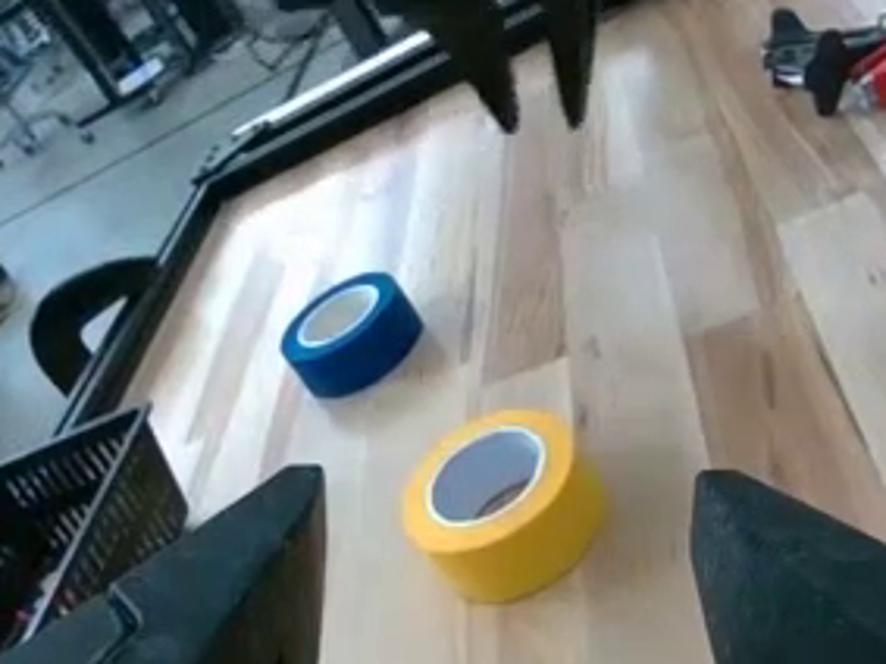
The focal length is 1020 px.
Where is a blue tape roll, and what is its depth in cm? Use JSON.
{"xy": [355, 330], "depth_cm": 44.7}
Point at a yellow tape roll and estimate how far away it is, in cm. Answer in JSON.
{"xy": [502, 502], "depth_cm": 31.9}
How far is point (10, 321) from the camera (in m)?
4.134
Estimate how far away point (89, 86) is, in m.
5.015
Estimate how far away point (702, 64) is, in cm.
53.9
